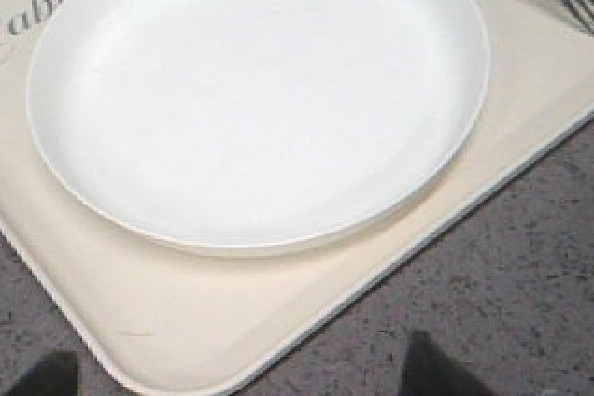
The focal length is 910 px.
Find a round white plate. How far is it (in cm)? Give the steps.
Location: (260, 79)
Endpoints: (28, 81), (486, 81)
Span in the image = 486 − 28 = 458 px
Actual span ≈ 18.0 cm
Depth = focal length × actual span / span in the image = 910 × 18.0 / 458 = 35.8 cm
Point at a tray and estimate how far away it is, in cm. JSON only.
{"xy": [185, 327], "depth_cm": 31.5}
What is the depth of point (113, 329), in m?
0.318
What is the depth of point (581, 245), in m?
0.316
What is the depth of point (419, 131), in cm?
35.0
